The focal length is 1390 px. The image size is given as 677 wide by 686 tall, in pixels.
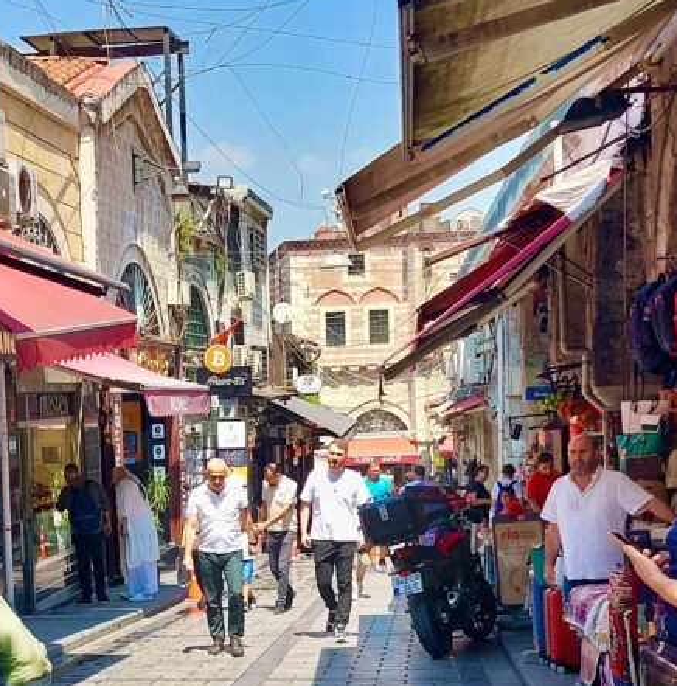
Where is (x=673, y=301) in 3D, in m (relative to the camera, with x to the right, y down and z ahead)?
(2.14, -0.27, 9.27)

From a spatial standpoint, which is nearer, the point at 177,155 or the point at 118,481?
the point at 118,481

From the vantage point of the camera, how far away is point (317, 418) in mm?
33818

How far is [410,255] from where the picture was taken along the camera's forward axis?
2065 inches

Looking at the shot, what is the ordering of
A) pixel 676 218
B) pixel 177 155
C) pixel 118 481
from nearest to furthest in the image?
pixel 676 218 < pixel 118 481 < pixel 177 155

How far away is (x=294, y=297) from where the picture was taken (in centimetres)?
5301

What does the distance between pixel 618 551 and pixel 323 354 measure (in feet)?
147

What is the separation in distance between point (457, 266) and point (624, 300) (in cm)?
3573

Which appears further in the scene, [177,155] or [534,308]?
[177,155]

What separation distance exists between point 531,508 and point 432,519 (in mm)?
2405

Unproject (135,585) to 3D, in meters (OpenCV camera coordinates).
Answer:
(-2.48, 2.97, 16.85)

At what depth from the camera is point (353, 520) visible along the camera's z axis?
13014 mm

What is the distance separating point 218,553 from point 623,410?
11.9 feet

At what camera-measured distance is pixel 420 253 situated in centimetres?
5249

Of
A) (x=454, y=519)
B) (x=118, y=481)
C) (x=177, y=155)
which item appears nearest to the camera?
(x=454, y=519)

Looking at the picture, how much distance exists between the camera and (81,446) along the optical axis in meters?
18.3

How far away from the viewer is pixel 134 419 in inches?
877

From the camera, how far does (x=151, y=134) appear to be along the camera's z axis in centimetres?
2258

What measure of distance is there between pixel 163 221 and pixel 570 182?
11.9m

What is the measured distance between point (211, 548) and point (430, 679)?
237 cm

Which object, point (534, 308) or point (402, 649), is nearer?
point (402, 649)

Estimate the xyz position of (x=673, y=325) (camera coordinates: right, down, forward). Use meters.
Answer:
(2.15, -0.12, 9.30)

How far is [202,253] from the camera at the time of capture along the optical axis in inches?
1076
